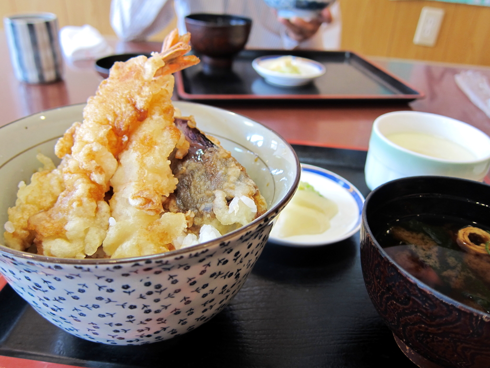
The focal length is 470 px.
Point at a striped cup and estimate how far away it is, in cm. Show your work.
Pixel: (34, 47)
Edge pixels: (25, 14), (44, 82)
Size in the image = sqrt((44 - 25)^2 + (82 - 14)^2) = 71 px
True size ≈ 8.9 cm
Depth = focal length * true size / size in the image = 470 * 8.9 / 71 = 58.9 cm
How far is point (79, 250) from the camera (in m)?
0.29
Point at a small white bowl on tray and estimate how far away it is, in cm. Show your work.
Pixel: (339, 220)
Edge pixels: (305, 247), (346, 180)
Size in the image = sqrt((346 - 305)^2 + (247 - 180)^2) = 79 px
True size ≈ 7.0 cm
Depth = focal length * true size / size in the image = 470 * 7.0 / 79 = 41.6 cm
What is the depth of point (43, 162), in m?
0.33
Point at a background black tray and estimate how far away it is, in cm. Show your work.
Pixel: (325, 87)
Edge pixels: (176, 83), (419, 91)
Size in the image = sqrt((419 - 176)^2 + (91 - 83)^2) = 243 px
True size ≈ 32.6 cm
Depth = focal length * true size / size in the image = 470 * 32.6 / 243 = 63.1 cm
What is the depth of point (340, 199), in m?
0.42
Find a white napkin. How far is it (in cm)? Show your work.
Pixel: (83, 43)
Edge pixels: (60, 37), (112, 50)
Size in the image = sqrt((112 - 60)^2 + (50 - 37)^2) = 54 px
True size ≈ 8.0 cm
Depth = focal length * true size / size in the image = 470 * 8.0 / 54 = 69.6 cm
